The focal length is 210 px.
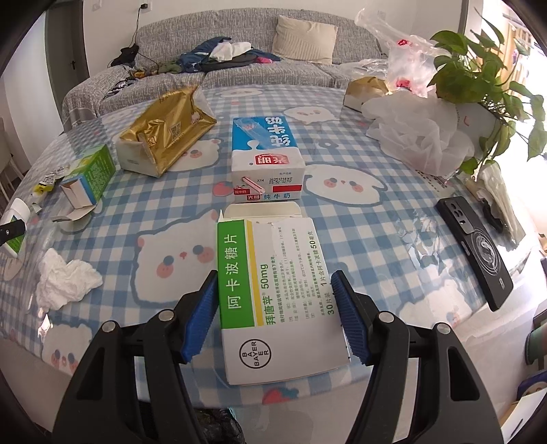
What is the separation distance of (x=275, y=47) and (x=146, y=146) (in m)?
1.446

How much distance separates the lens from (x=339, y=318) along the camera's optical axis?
3.91 inches

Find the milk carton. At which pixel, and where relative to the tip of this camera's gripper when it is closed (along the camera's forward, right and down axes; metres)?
(266,161), offset (0.049, -0.012, -0.090)

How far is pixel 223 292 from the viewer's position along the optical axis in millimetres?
101

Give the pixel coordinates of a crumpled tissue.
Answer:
(65, 278)

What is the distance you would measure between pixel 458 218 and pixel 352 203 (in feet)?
0.493

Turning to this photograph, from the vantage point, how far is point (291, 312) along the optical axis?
99mm

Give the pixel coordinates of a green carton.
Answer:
(87, 178)

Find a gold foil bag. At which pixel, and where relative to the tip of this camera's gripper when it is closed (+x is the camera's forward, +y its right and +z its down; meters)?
(168,128), offset (0.102, -0.148, -0.161)

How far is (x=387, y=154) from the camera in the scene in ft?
0.938

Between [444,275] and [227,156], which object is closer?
[444,275]

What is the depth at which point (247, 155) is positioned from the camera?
18.2 cm

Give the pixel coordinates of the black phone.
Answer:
(474, 249)

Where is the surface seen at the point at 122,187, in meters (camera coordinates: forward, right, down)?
(0.210, -0.196, -0.044)

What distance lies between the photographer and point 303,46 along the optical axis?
1.051 meters

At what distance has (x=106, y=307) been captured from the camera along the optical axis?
122 mm

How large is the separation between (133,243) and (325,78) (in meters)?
1.119

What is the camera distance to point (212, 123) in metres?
0.299

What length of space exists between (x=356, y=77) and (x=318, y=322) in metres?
0.494

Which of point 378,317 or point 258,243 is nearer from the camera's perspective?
point 378,317

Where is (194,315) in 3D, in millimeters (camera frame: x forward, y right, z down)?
(74, -34, 37)

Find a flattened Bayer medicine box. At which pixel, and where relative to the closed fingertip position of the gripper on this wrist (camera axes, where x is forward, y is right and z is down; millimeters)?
(275, 294), offset (-26, -3, 0)

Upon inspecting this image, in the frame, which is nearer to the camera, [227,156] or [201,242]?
[201,242]
